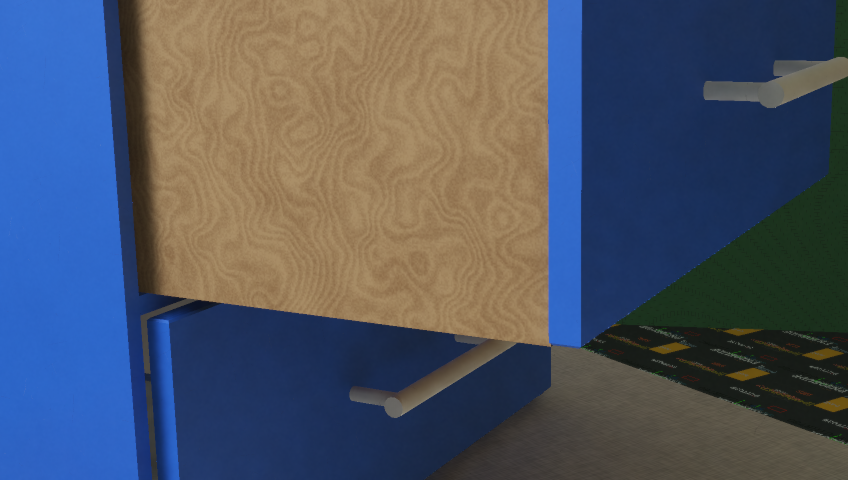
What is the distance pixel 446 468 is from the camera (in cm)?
78.7

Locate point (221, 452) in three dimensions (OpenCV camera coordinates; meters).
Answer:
(-0.090, 0.095, 0.572)

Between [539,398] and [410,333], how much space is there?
22.1 cm

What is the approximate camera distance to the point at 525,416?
87.4 cm

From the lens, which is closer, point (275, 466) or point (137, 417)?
point (137, 417)

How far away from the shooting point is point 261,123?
492mm

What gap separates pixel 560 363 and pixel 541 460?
0.20m

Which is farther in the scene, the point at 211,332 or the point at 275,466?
the point at 275,466

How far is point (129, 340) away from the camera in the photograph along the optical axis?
530 mm

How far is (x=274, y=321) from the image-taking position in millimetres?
600

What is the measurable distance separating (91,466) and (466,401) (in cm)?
28.7

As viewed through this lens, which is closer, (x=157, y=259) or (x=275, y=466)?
(x=157, y=259)

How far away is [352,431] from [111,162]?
0.22m

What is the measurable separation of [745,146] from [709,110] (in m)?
0.06

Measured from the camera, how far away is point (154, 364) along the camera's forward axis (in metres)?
0.54

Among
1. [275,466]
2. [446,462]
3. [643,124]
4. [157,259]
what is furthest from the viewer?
[446,462]

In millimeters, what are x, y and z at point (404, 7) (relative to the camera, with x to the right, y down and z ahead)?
(-7, -82, 452)

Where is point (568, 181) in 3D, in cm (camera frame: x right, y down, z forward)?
(4.9, -2.0, 43.3)

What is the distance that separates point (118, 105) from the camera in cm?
51.3

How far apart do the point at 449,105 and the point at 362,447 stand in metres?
0.28

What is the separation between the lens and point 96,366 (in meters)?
0.54

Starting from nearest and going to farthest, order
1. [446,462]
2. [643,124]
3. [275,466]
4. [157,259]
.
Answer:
[643,124] < [157,259] < [275,466] < [446,462]

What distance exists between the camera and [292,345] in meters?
0.61
